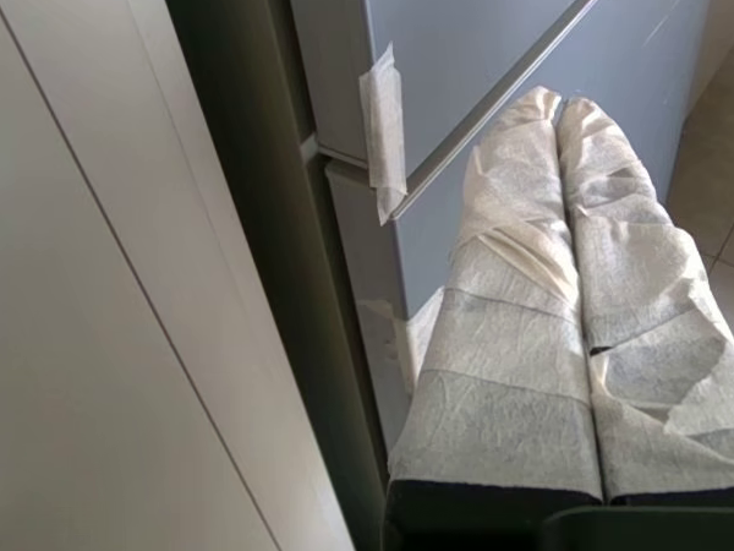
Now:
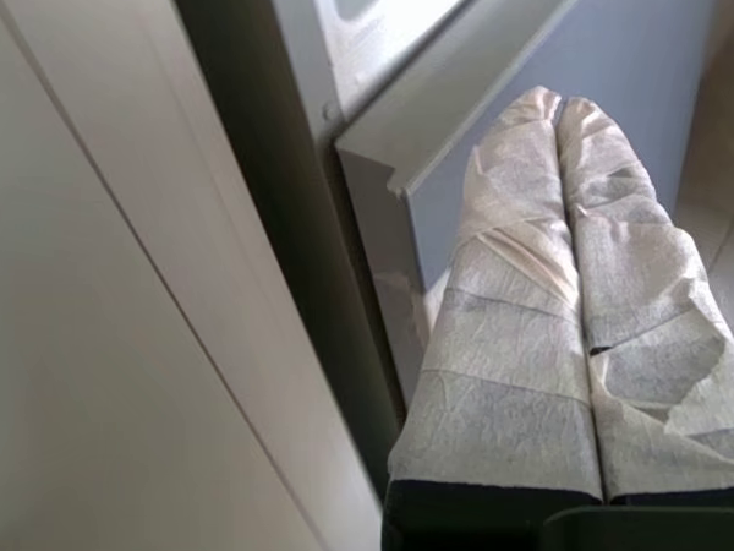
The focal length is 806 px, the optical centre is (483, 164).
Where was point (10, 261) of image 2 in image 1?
out of view
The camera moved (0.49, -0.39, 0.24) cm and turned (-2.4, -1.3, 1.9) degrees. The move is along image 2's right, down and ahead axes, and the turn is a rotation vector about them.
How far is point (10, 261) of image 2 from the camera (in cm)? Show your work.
Match in image 1: out of view, so can't triangulate
Depth by eye ≈ 32.3 cm
